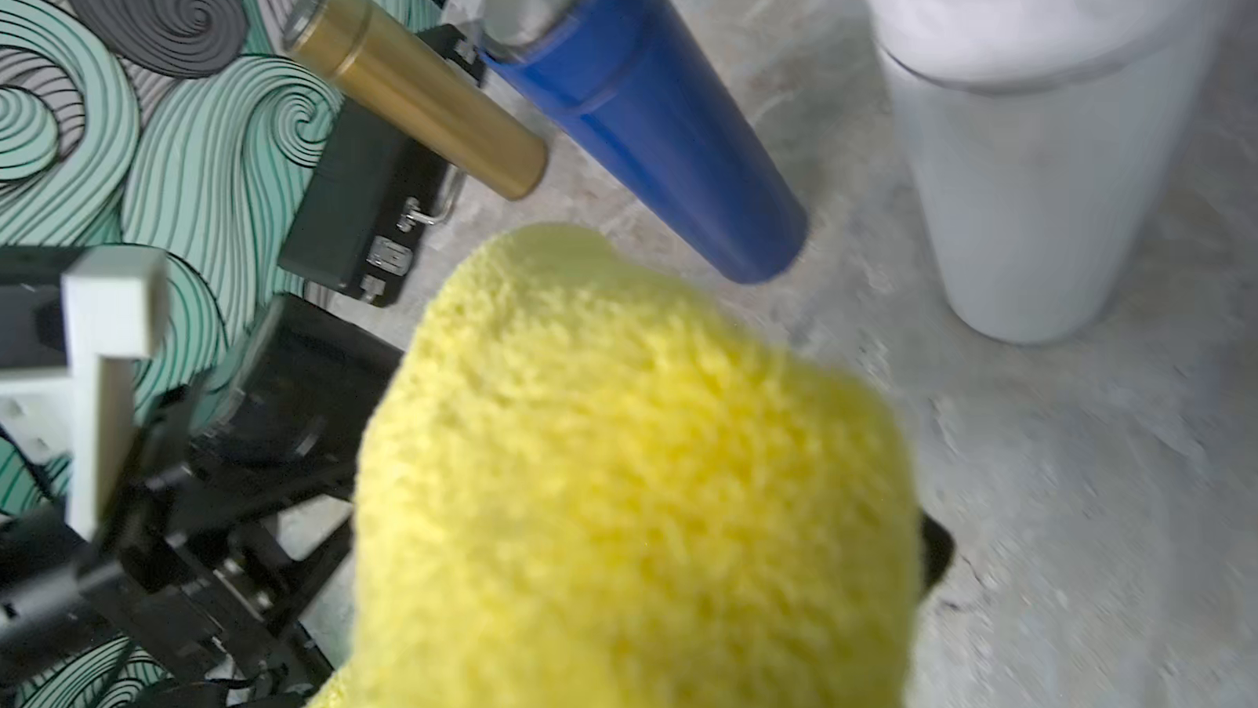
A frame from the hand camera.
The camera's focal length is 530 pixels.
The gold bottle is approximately 6.0 centimeters in width.
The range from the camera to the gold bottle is 36.0 centimeters.
